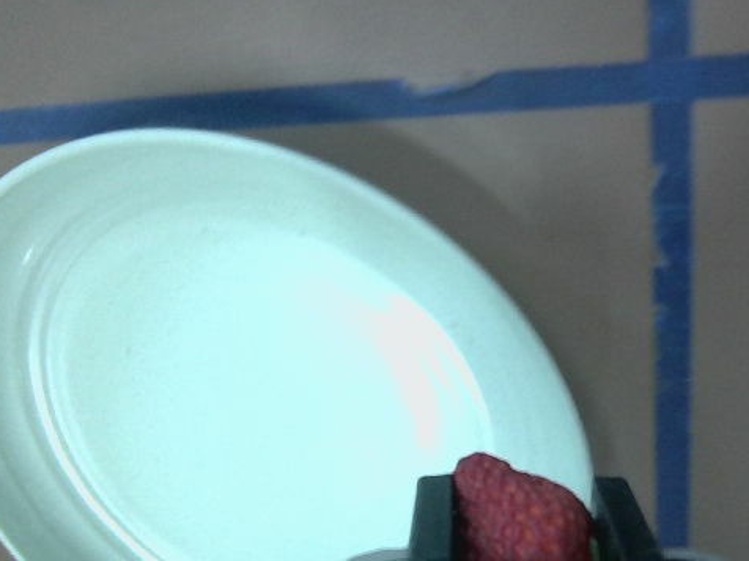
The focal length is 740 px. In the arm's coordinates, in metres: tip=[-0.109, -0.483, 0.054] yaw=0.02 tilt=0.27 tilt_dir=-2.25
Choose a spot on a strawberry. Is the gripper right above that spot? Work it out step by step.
Strawberry: pixel (524, 555)
Spot straight below the gripper: (525, 522)
Offset right in the picture ≈ 0.003 m
Offset up in the picture ≈ 0.011 m (measured parallel to the ground, though from here the point appears below the landing spot)
Picture right, in the arm's axes = (cos(yaw), sin(yaw)) = (cos(0.02), sin(0.02)) = (1.000, 0.020)
Picture up, in the arm's axes = (-sin(yaw), cos(yaw)) = (-0.020, 1.000)
Move = offset right × picture right + offset up × picture up = 0.003 × (1.000, 0.020) + 0.011 × (-0.020, 1.000) = (0.003, 0.011) m
New position = tip + move = (-0.109, -0.483) + (0.003, 0.011) = (-0.106, -0.472) m
Length of the move = √(0.003² + 0.011²) = 0.011 m
Lined up (within 0.02 m)? 0.011 < 0.02, so yes
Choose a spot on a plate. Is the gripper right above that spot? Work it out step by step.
Plate: pixel (224, 351)
Spot straight below the gripper: (525, 522)
Offset right in the picture ≈ -0.097 m
Offset up in the picture ≈ 0.012 m
Picture right, in the arm's axes = (cos(yaw), sin(yaw)) = (cos(0.02), sin(0.02)) = (1.000, 0.020)
Picture up, in the arm's axes = (-sin(yaw), cos(yaw)) = (-0.020, 1.000)
Move = offset right × picture right + offset up × picture up = -0.097 × (1.000, 0.020) + 0.012 × (-0.020, 1.000) = (-0.097, 0.010) m
New position = tip + move = (-0.109, -0.483) + (-0.097, 0.010) = (-0.206, -0.473) m
Length of the move = √((-0.097)² + 0.010²) = 0.098 m
Lined up (within 0.02 m)? 0.098 ≥ 0.02, so no
